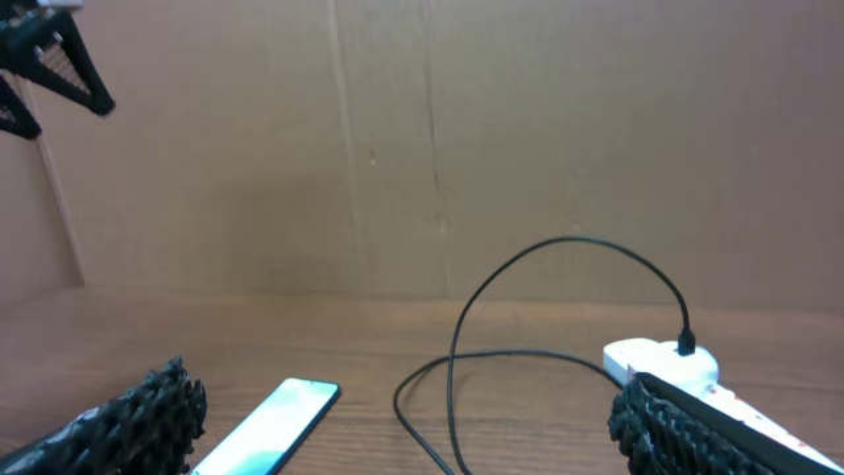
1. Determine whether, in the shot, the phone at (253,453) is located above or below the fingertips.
Below.
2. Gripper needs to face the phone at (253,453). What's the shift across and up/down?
Left 6.0 in, then down 10.7 in.
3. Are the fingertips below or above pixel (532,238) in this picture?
Below.
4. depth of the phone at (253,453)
15.4 in.
